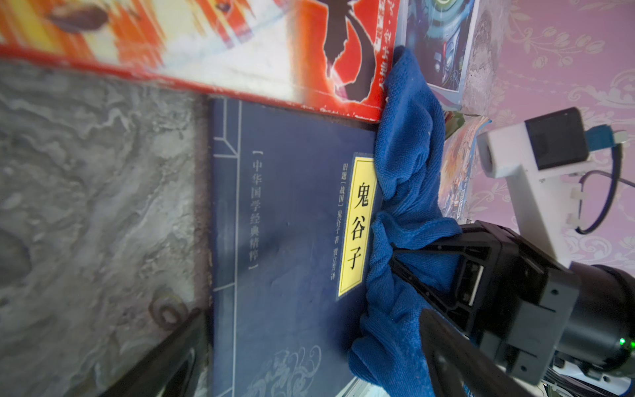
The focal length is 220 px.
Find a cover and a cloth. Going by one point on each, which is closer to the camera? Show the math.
Cover: at (296, 195), depth ~ 11.5 cm
Cloth: at (387, 360), depth ~ 15.2 cm
Depths: 11.5 < 15.2
Closer to the camera: cover
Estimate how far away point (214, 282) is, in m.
0.093
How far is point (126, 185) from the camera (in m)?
0.070
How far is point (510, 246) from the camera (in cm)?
14.8
